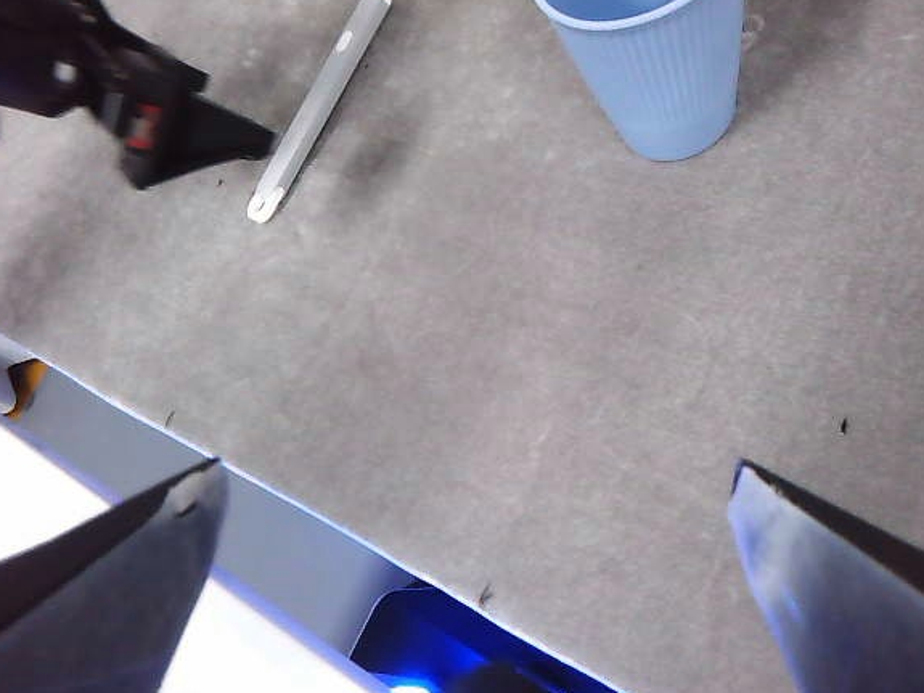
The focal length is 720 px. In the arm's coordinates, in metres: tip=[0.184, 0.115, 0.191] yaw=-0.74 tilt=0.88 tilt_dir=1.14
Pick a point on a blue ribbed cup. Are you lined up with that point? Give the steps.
Blue ribbed cup: at (648, 24)
Where the gripper would land if lowered vertically: (639, 593)
Offset right in the picture ≈ 0.037 m
Offset up in the picture ≈ 0.177 m
Picture right, in the arm's axes = (cos(yaw), sin(yaw)) = (cos(-0.74), sin(-0.74)) = (0.738, -0.674)
Picture up, in the arm's axes = (-sin(yaw), cos(yaw)) = (0.674, 0.738)
Move = offset right × picture right + offset up × picture up = 0.037 × (0.738, -0.674) + 0.177 × (0.674, 0.738) = (0.147, 0.106) m
Target = tip + move = (0.184, 0.115) + (0.147, 0.106) = (0.331, 0.221) m
Distance to move = √(0.147² + 0.106²) = 0.181 m
Lined up (within 0.02 m)? 0.181 ≥ 0.02, so no
